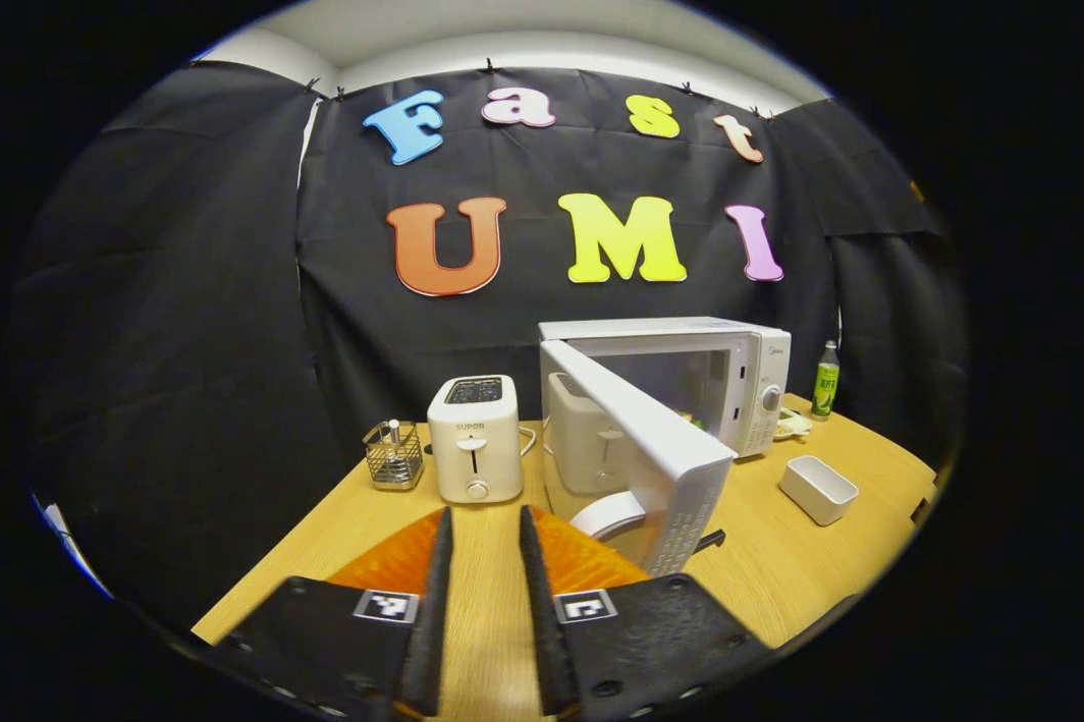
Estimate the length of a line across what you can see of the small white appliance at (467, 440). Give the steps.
Actual span ≈ 12.1 cm
Edge pixels: (431, 444), (517, 435)
Span in pixels = √((517 - 431)² + (444 - 435)²) = 86 px
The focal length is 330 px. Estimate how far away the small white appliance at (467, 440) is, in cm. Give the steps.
Depth = focal length × actual span / span in pixels = 330 × 12.1 / 86 = 46.4 cm
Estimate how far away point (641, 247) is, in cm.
80.2
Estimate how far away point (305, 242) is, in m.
0.757
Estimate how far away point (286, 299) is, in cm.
73.1
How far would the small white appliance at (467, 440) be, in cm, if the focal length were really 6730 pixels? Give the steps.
Depth = focal length × actual span / span in pixels = 6730 × 12.1 / 86 = 946.9 cm
